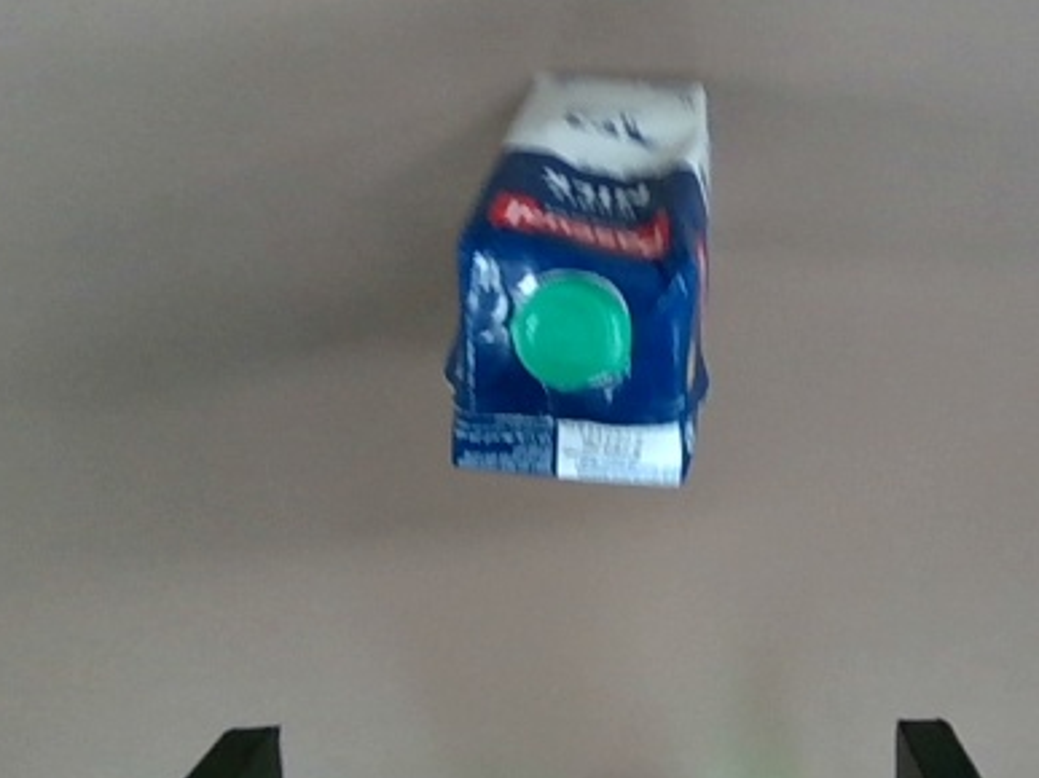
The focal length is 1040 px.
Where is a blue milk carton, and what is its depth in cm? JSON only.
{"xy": [578, 368], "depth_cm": 29.4}
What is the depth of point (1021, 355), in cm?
52.0
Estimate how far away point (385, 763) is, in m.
0.65
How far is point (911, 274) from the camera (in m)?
0.50
